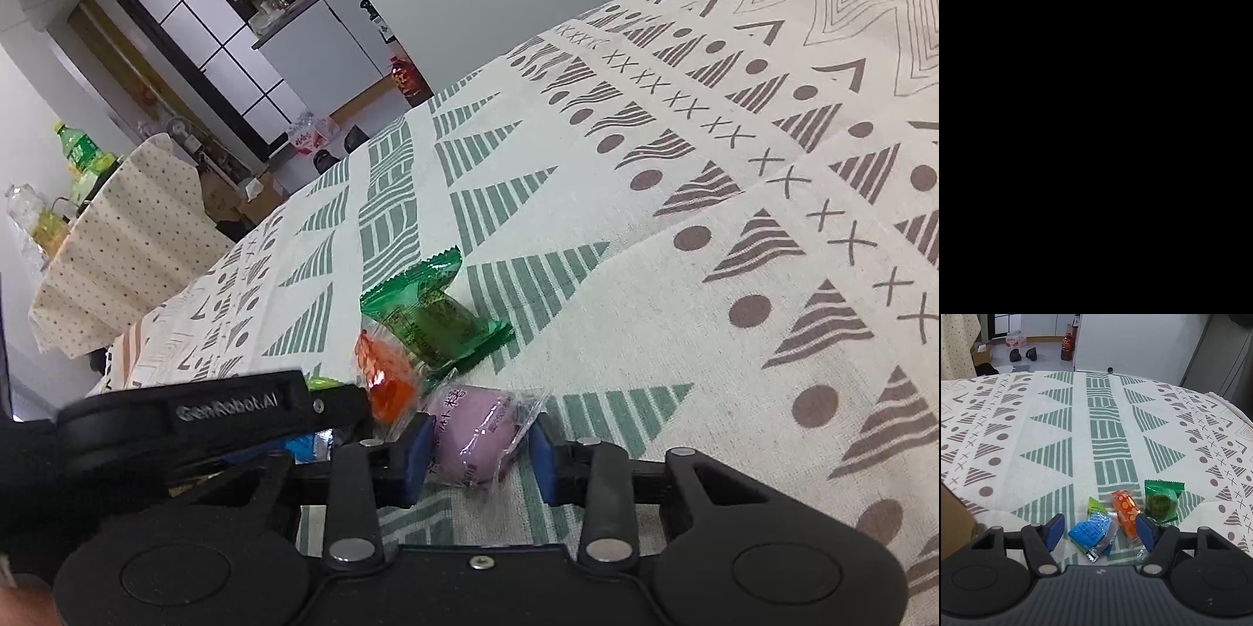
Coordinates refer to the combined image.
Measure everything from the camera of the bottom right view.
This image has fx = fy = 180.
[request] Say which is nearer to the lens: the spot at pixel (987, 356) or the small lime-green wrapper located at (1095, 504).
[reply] the small lime-green wrapper located at (1095, 504)
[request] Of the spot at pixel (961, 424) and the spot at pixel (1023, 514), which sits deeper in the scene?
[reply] the spot at pixel (961, 424)
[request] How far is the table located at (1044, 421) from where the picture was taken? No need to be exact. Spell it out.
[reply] two hundred sixty-eight millimetres
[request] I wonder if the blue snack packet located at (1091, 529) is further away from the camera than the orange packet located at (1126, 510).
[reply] nope
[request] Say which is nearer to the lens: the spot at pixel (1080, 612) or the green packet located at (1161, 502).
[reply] the spot at pixel (1080, 612)
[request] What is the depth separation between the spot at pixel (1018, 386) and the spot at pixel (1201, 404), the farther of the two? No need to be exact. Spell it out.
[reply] seventy-four millimetres
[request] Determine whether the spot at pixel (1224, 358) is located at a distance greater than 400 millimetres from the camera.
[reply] yep
